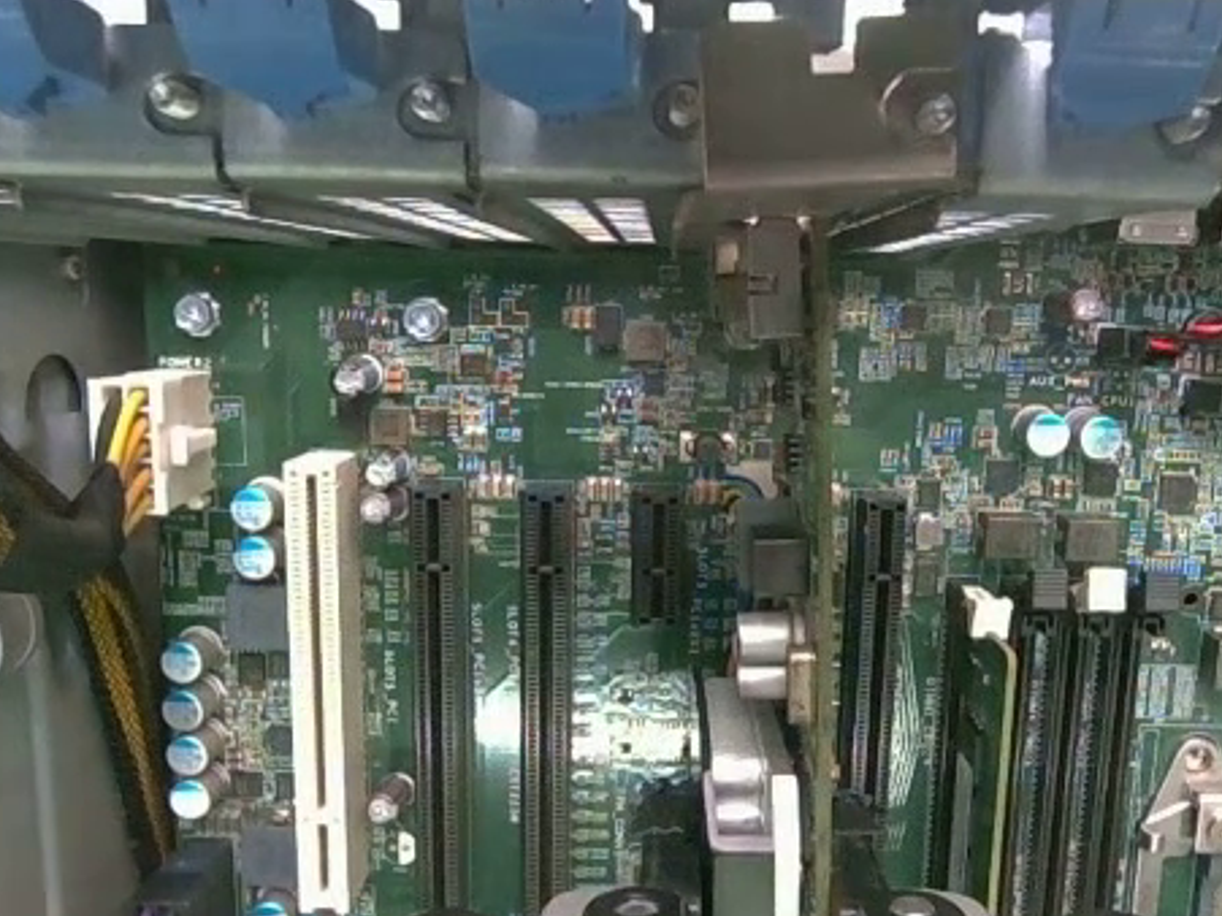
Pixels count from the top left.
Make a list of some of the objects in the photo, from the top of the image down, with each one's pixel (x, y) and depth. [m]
1. cylindrical capacitor: [1041, 432]; 0.196 m
2. white power connector: [182, 440]; 0.182 m
3. white PCI slot: [321, 486]; 0.186 m
4. black PCI slot: [437, 508]; 0.198 m
5. cylindrical capacitor: [256, 508]; 0.193 m
6. black PCI slot: [876, 548]; 0.197 m
7. cylindrical capacitor: [258, 556]; 0.195 m
8. cylindrical capacitor: [199, 651]; 0.199 m
9. cylindrical capacitor: [185, 708]; 0.200 m
10. cylindrical capacitor: [391, 795]; 0.204 m
11. cylindrical capacitor: [191, 798]; 0.202 m

